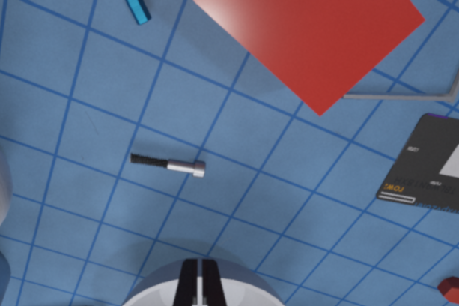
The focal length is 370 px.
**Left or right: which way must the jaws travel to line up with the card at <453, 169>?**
right

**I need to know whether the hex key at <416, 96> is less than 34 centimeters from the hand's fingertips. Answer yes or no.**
yes

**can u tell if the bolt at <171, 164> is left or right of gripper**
left

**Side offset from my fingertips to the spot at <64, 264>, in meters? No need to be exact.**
left 0.09 meters

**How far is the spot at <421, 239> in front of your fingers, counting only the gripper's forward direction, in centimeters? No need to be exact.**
9 centimeters

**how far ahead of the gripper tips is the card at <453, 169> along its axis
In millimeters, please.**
85 millimeters

